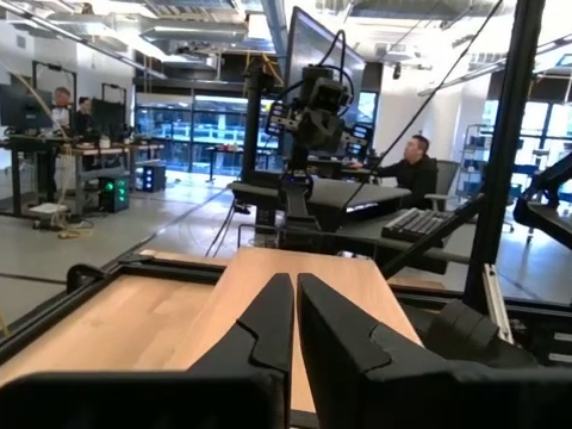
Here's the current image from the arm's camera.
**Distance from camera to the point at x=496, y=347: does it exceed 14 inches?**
yep

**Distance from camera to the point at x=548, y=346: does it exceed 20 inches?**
yep

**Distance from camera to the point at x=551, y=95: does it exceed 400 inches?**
nope

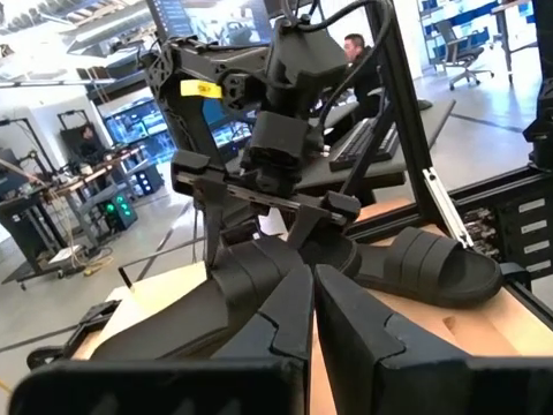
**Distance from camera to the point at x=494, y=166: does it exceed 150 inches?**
nope

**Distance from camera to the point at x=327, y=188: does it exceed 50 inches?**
nope

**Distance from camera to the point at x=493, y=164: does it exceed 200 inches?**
nope

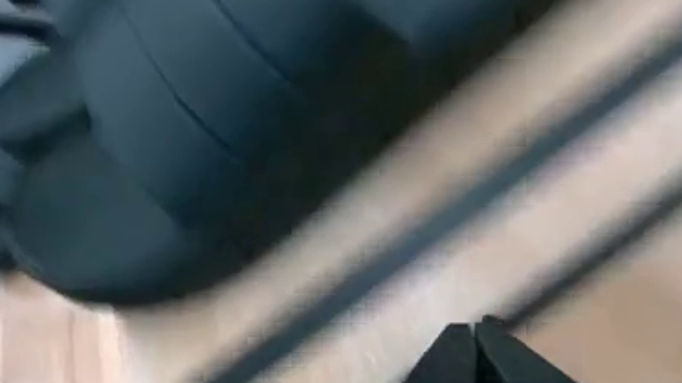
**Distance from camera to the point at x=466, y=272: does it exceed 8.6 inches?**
yep

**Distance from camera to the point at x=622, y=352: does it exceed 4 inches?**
yep

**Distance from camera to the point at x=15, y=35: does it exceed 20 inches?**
yep

